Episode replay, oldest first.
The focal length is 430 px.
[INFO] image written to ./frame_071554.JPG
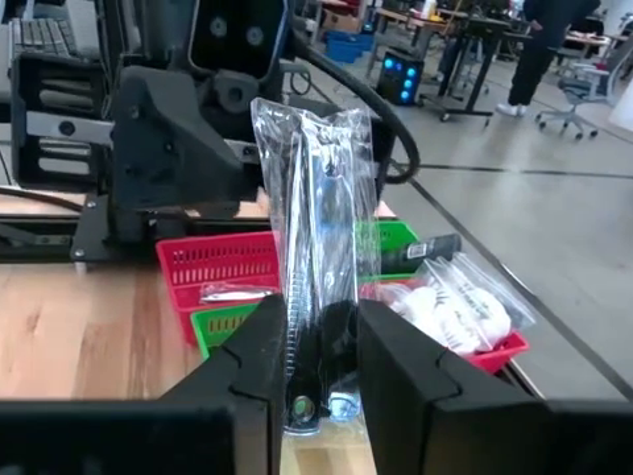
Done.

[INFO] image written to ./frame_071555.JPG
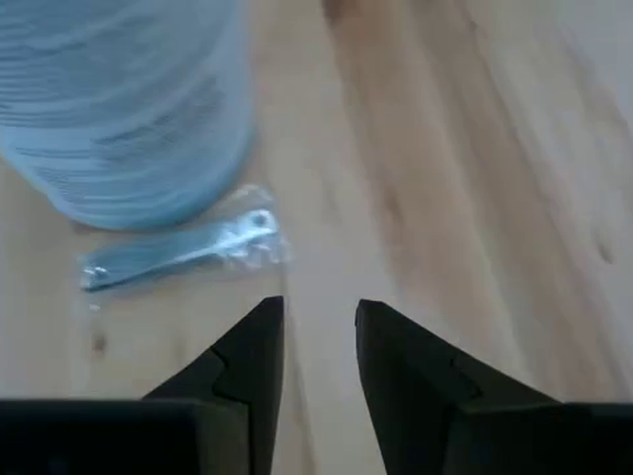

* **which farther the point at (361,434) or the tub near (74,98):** The point at (361,434)
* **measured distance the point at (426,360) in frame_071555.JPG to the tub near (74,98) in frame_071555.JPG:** 0.3 feet
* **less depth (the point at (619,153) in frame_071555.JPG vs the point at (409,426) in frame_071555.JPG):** The point at (409,426) in frame_071555.JPG
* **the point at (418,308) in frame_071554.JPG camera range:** 1.3 feet
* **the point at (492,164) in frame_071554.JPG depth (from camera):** 12.9 feet
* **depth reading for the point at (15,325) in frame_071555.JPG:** 0.5 feet
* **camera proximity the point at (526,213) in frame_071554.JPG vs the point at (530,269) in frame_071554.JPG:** The point at (530,269) in frame_071554.JPG
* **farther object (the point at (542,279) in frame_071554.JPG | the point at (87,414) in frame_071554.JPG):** The point at (542,279) in frame_071554.JPG
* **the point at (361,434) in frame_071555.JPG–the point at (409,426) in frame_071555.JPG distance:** 0.3 feet
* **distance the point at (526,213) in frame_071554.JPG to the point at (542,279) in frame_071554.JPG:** 2.8 feet
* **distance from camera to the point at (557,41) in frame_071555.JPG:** 0.8 feet
